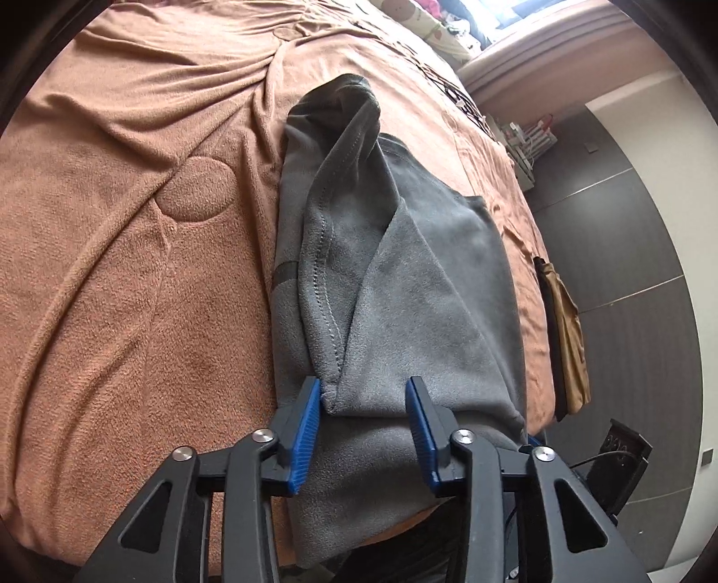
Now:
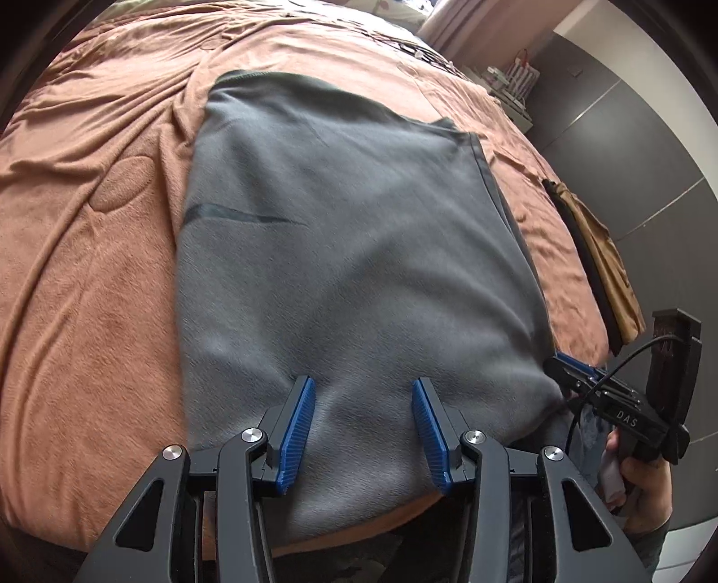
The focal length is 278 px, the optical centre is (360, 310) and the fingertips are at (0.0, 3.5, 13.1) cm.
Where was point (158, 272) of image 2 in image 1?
[248, 318]
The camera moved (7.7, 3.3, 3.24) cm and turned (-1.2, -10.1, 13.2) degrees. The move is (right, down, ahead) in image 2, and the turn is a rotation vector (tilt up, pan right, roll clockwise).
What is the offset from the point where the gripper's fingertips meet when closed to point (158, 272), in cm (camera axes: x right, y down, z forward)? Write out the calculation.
Same point in image 1: (248, 318)
Lens distortion: too large to triangulate
Depth ≈ 12.1 cm
Right of the camera ≈ -11.0 cm
Down from the camera ≈ -2.1 cm
From the fingertips = (right, down, depth) - fingertips = (-11.0, -2.1, 12.1) - (0.0, 3.5, 13.1) = (-11.0, -5.6, -1.0) cm
If I closed now, would that point be between the fingertips? no
